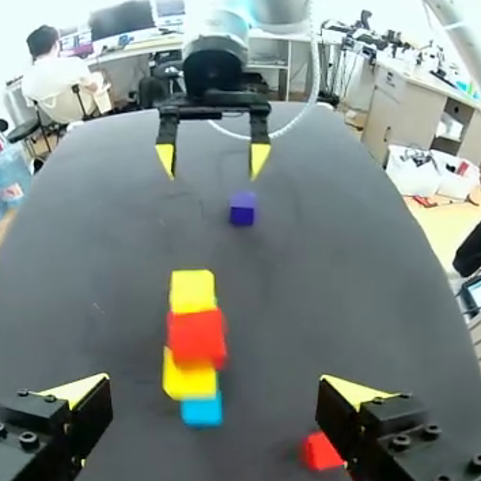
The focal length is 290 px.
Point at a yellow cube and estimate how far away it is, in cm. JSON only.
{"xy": [194, 381], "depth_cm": 17.3}
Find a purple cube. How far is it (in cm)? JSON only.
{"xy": [243, 201], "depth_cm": 35.2}
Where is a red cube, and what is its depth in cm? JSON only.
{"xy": [194, 333], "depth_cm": 16.0}
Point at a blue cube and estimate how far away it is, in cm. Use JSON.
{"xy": [201, 412], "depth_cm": 21.3}
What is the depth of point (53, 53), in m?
1.32
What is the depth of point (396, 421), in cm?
6.1
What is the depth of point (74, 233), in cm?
38.2
